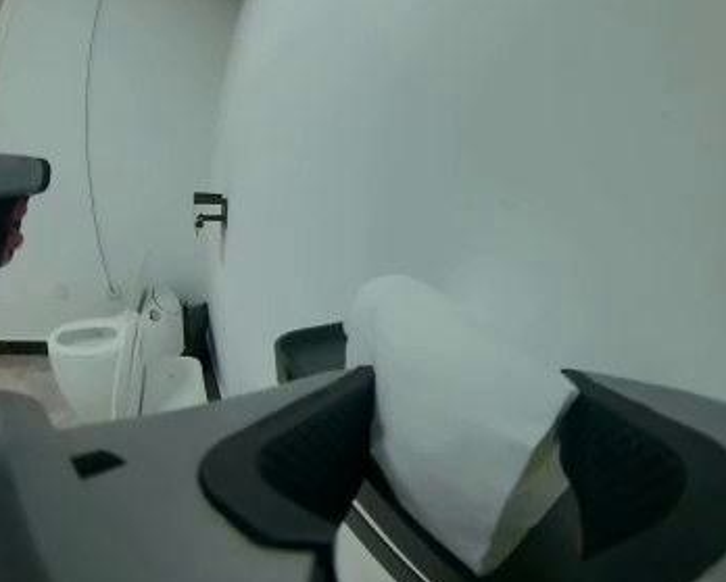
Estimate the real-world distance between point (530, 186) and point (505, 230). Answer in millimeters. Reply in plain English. 26 mm
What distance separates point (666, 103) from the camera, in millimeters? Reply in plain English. Somewhere near 65 mm.
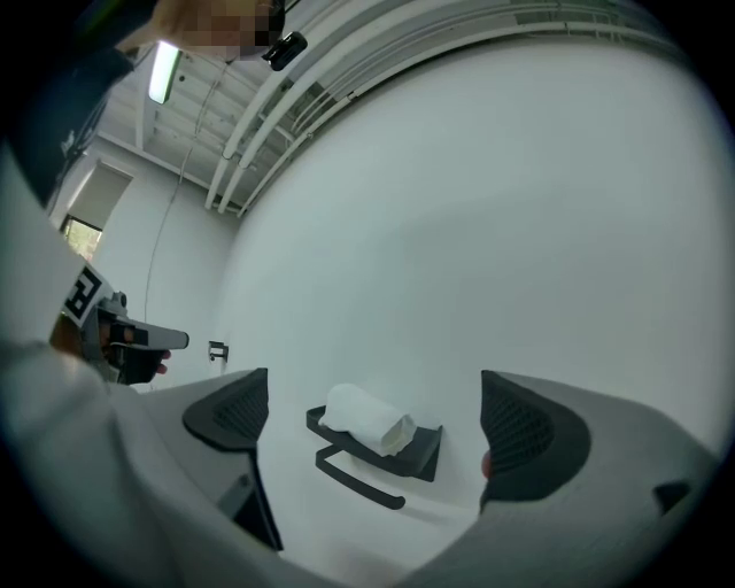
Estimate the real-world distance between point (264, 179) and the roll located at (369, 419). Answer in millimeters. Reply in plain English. 1837 mm
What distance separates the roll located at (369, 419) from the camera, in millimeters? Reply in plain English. Somewhere near 150 mm.
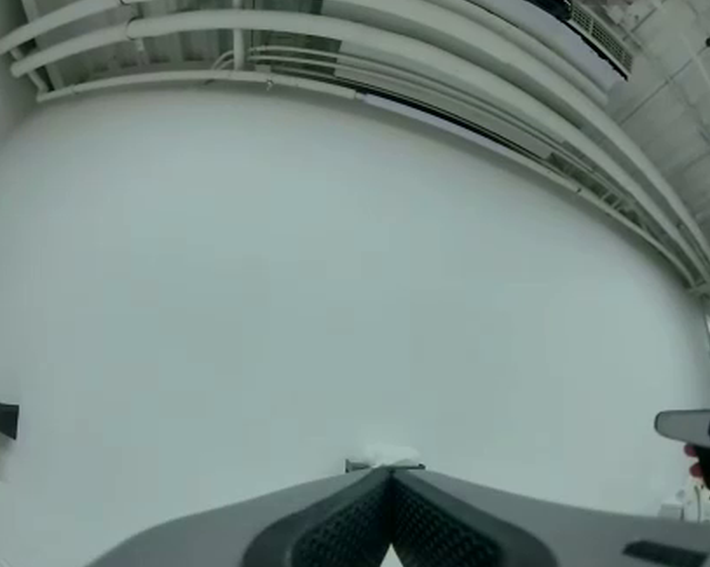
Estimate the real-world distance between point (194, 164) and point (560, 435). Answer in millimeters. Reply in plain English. 1555 mm
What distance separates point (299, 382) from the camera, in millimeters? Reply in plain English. Somewhere near 588 mm.
